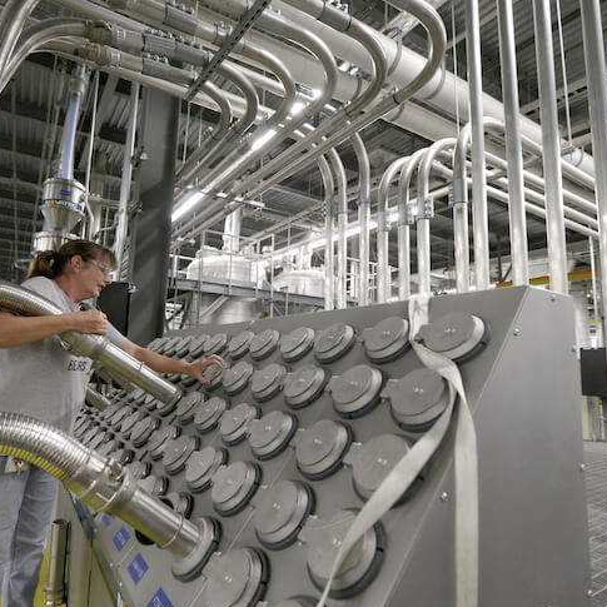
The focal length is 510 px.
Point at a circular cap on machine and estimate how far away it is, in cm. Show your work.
Location: (329, 548)
Endpoints: (314, 520), (367, 585)
Span in pixels = sqrt((367 - 314)^2 + (585 - 520)^2) = 84 px
Physical span: about 13.8 cm
Distance = focal length * physical span / span in pixels = 510 * 13.8 / 84 = 83.8 cm
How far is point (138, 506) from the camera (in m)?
1.028
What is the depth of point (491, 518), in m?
0.900
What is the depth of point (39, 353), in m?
1.505
